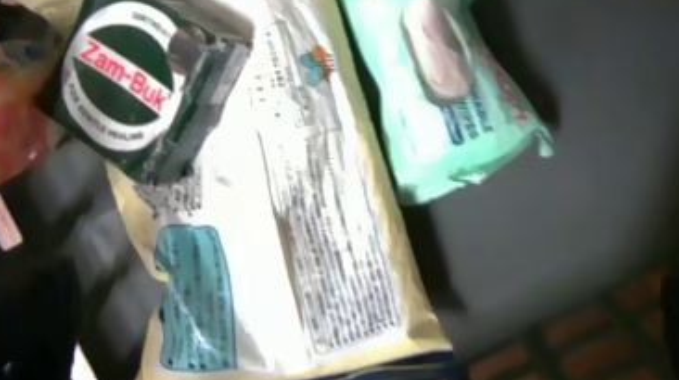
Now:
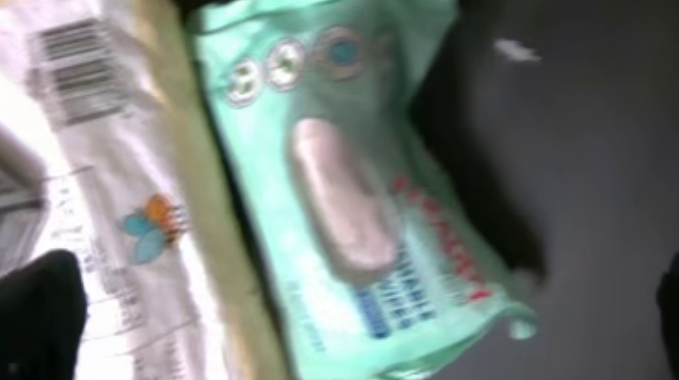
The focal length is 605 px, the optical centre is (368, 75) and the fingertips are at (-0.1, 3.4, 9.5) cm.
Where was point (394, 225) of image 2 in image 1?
[468, 67]
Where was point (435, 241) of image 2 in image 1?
[493, 79]
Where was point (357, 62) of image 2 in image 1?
out of view
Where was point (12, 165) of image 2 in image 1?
[226, 23]
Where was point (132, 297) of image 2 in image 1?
[306, 105]
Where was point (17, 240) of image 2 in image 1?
[238, 63]
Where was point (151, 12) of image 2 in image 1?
out of view
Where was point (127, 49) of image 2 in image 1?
out of view
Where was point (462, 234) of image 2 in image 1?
[509, 80]
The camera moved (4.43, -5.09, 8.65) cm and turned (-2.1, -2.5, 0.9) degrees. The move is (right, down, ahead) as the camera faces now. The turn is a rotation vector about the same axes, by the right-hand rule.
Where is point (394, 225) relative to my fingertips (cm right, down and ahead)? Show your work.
In image 1: (468, 67)
Lens distortion: small
Without the rotation = (468, 67) rotated by (2.1, 2.5, -0.9) degrees = (495, 43)
Parallax in y = 43 - 225 = -182 px
Pixels from centre = 43 - 75 = -32 px
Depth = (focal length * move down - pixels from centre * move ahead) / parallax = (605 * (-5.09) - (-32) * 8.65) / (-182) = (-3079.45 - (-276.8)) / (-182) = -2802.65 / (-182) = 15.4 cm
Right of the camera = (x - centre x) * depth / focal length = (394 - 368) * 15.4 / 605 = 0.7 cm
Down from the camera = (y - centre y) * depth / focal length = (225 - 75) * 15.4 / 605 = 3.8 cm
From the fingertips = (right, down, depth) - fingertips = (0.7, 3.8, 15.4) - (-0.1, 3.4, 9.5) = (0.8, 0.4, 5.9) cm
Would the fingertips close on that exact spot? no
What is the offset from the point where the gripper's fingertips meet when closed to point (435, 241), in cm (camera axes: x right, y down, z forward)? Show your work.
In image 1: (493, 79)
Lens distortion: small
Without the rotation = (493, 79) rotated by (2.1, 2.5, -0.9) degrees = (521, 55)
Parallax in y = 55 - 241 = -186 px
Pixels from centre = 55 - 75 = -20 px
Depth = (focal length * move down - pixels from centre * move ahead) / parallax = (605 * (-5.09) - (-20) * 8.65) / (-186) = (-3079.45 - (-173)) / (-186) = -2906.45 / (-186) = 15.6 cm
Right of the camera = (x - centre x) * depth / focal length = (435 - 368) * 15.6 / 605 = 1.7 cm
Down from the camera = (y - centre y) * depth / focal length = (241 - 75) * 15.6 / 605 = 4.3 cm
From the fingertips = (right, down, depth) - fingertips = (1.7, 4.3, 15.6) - (-0.1, 3.4, 9.5) = (1.8, 0.9, 6.1) cm
Would the fingertips close on that exact spot? no
